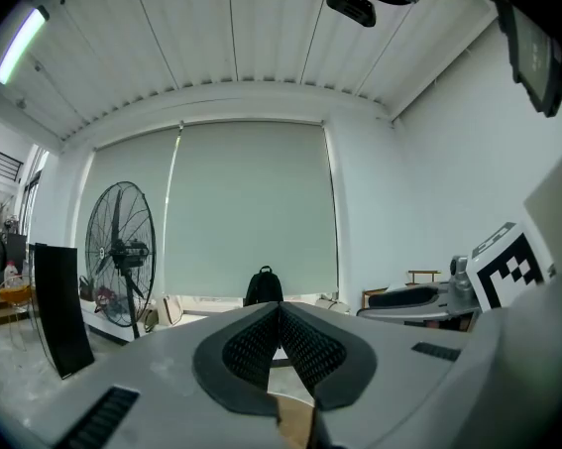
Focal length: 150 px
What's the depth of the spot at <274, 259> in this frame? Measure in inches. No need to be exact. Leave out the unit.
50
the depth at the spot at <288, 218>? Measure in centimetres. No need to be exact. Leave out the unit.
135
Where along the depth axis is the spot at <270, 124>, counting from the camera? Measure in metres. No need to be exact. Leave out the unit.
1.50
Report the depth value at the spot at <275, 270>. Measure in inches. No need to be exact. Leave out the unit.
50
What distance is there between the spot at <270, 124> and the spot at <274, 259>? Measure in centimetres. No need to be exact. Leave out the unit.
145
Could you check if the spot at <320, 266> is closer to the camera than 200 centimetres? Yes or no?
Yes.
